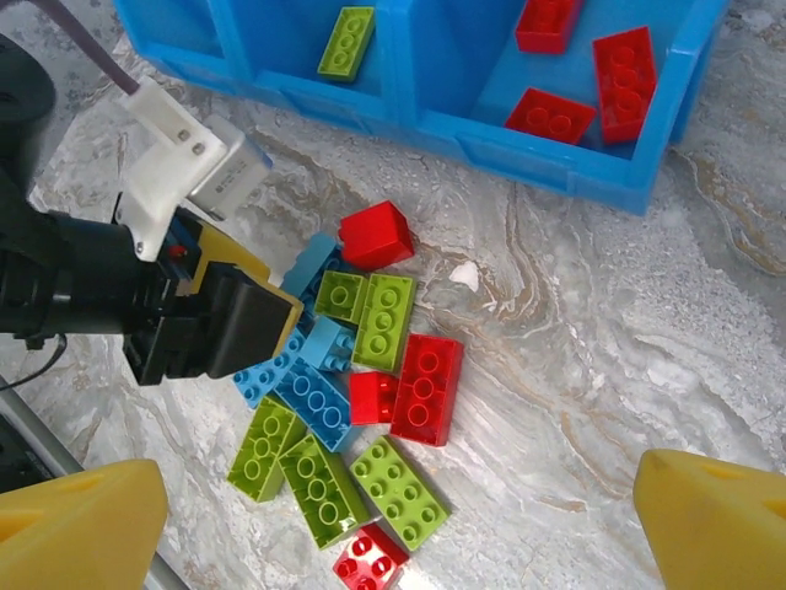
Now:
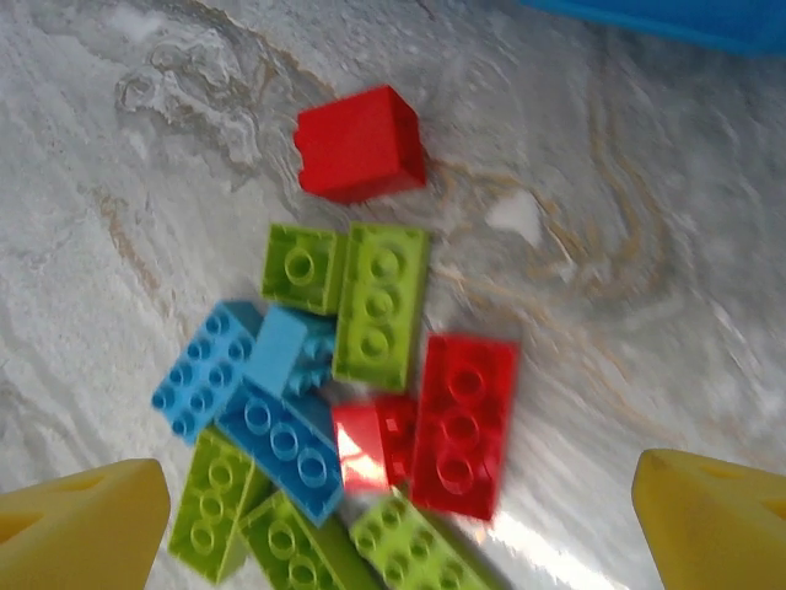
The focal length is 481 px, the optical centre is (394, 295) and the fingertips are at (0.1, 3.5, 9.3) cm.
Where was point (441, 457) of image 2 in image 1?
[410, 405]
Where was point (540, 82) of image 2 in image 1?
[482, 205]
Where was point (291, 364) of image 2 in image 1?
[327, 350]
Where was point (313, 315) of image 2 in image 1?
[344, 322]
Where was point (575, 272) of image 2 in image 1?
[496, 306]
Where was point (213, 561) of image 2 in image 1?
[257, 486]
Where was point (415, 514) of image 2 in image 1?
[393, 452]
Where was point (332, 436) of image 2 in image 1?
[346, 395]
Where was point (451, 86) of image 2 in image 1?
[435, 205]
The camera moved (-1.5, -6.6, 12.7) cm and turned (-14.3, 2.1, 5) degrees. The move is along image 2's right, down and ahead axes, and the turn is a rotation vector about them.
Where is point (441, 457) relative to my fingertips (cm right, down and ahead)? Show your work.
Same point in image 1: (410, 405)
Lens distortion: small
Corrected for the turn = (410, 405) rotated by (14.3, -2.1, -5) degrees = (396, 282)
Shift in y = 282 − 457 = -175 px
Pixels from centre = 282 − 295 = -13 px
Depth = (focal length × move down − pixels from centre × move ahead) ÷ shift = (481 × (-6.6) − (-13) × 12.7) ÷ (-175) = (-3174.6 − (-165.1)) ÷ (-175) = -3009.5 ÷ (-175) = 17.2 cm
Right of the camera = (x − centre x) × depth ÷ focal length = (441 − 394) × 17.2 ÷ 481 = 1.7 cm
Down from the camera = (y − centre y) × depth ÷ focal length = (457 − 295) × 17.2 ÷ 481 = 5.8 cm
Offset = (right, down, depth) − fingertips = (1.7, 5.8, 17.2) − (0.1, 3.5, 9.3) = (1.6, 2.3, 7.9) cm
Between the fingers? no
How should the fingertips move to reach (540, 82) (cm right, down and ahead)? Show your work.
Same point in image 1: (482, 205)
Lens distortion: small
Corrected for the turn = (482, 205) rotated by (14.3, -2.1, -5) degrees = (456, 65)
Shift in x = 456 − 540 = -84 px
Pixels from centre = 456 − 394 = 62 px
Depth = (focal length × move right − pixels from centre × move ahead) ÷ shift = (481 × (-1.5) − 62 × 12.7) ÷ (-84) = (-721.5 − 787.4) ÷ (-84) = -1508.9 ÷ (-84) = 18.0 cm
Right of the camera = (x − centre x) × depth ÷ focal length = (540 − 394) × 18.0 ÷ 481 = 5.5 cm
Down from the camera = (y − centre y) × depth ÷ focal length = (82 − 295) × 18.0 ÷ 481 = -8.0 cm
Offset = (right, down, depth) − fingertips = (5.5, -8.0, 18.0) − (0.1, 3.5, 9.3) = (5.4, -11.5, 8.7) cm
Between the fingers? no
